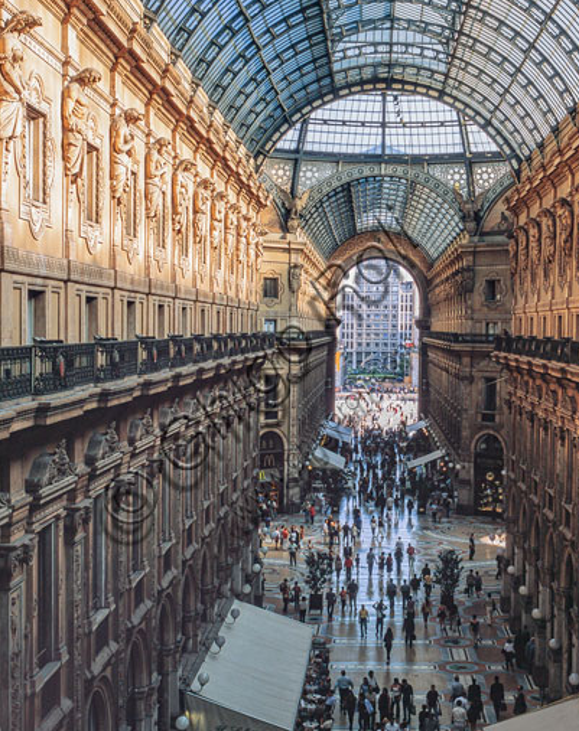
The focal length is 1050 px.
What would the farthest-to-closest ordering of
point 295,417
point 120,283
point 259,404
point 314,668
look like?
point 295,417
point 259,404
point 314,668
point 120,283

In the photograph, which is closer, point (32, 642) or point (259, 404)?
point (32, 642)

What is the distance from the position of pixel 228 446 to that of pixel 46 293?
2142 centimetres

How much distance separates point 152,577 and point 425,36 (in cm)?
3561

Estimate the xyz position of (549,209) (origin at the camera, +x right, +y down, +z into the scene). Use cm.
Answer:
(974, -585, 3973)

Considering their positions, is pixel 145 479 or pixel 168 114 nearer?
pixel 145 479

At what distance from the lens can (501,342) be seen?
1862 inches

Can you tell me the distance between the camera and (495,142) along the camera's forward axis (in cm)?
5445

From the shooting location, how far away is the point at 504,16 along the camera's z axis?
138ft

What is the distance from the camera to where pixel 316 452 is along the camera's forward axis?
69.6 meters

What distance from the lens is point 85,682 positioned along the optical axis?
17.8m

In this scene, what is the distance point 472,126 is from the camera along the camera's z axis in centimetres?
7074

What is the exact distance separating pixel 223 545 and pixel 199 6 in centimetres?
1748

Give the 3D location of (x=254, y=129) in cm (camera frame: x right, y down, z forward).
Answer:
(-168, -1143, 5072)

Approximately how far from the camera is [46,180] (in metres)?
16.7

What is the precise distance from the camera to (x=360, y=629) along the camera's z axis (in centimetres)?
3840

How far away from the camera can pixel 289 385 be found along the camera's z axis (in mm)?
62120

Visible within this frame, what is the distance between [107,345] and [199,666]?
11.6 m

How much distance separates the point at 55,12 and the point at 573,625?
71.2 ft

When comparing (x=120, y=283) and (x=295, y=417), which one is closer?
(x=120, y=283)

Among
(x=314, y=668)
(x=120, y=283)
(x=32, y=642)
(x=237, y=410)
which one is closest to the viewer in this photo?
(x=32, y=642)

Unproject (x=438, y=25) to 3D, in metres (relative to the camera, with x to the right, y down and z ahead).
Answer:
(6.84, -15.69, 48.59)

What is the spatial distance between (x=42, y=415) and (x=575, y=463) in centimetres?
2111
